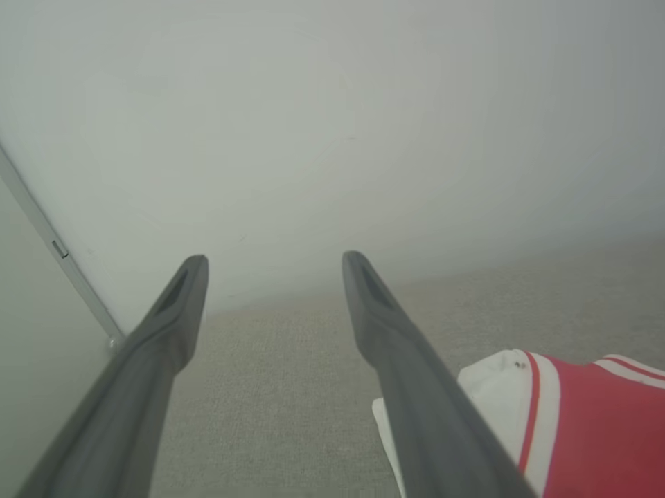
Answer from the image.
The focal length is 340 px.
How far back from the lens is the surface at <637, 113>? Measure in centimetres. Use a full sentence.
The surface at <637, 113> has a depth from the camera of 49.2 centimetres.
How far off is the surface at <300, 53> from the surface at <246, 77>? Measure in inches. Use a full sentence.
The actual distance between the surface at <246, 77> and the surface at <300, 53> is close to 3.2 inches.
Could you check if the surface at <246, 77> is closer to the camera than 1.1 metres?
yep
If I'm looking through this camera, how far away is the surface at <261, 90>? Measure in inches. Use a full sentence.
In this image, the depth of the surface at <261, 90> is roughly 18.4 inches.
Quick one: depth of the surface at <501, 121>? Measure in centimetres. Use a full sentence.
The camera sees the surface at <501, 121> at a depth of 49.5 centimetres.
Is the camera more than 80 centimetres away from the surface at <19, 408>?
nope
